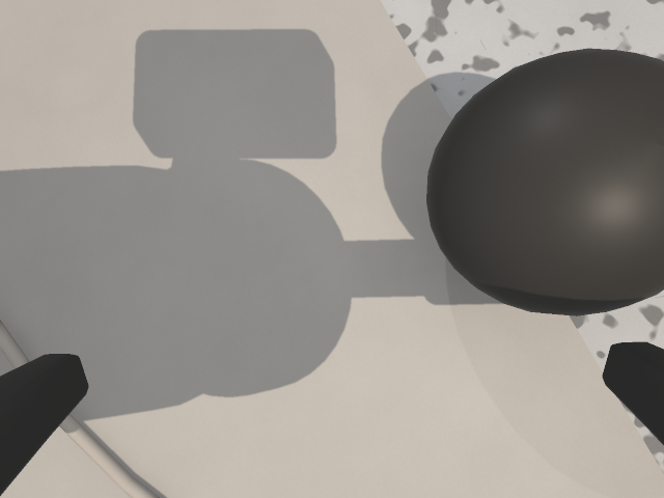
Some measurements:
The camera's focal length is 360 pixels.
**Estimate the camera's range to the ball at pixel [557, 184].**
about 6.9 cm

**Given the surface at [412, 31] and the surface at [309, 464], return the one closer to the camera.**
the surface at [309, 464]

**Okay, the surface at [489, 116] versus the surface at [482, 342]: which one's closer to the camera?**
the surface at [489, 116]

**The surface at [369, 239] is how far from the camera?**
about 13.1 cm

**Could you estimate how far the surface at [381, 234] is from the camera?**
about 13.1 cm

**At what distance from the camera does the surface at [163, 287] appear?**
about 13.1 cm

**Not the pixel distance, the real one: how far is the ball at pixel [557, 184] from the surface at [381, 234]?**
about 6.7 cm

